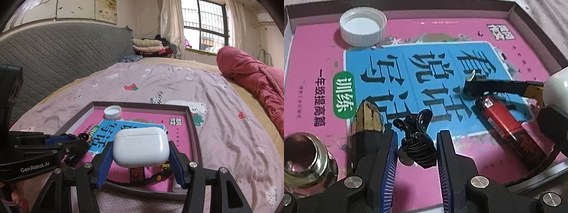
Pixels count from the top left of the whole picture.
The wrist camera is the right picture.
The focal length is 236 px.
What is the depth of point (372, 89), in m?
0.202
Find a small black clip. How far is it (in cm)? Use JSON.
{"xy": [417, 143], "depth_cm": 11.8}
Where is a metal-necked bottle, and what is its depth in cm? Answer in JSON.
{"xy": [301, 160], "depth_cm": 11.8}
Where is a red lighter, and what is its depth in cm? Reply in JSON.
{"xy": [507, 123], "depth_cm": 18.3}
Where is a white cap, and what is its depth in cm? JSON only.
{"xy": [363, 26], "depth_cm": 24.2}
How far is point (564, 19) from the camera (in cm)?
35.7
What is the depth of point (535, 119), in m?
0.205
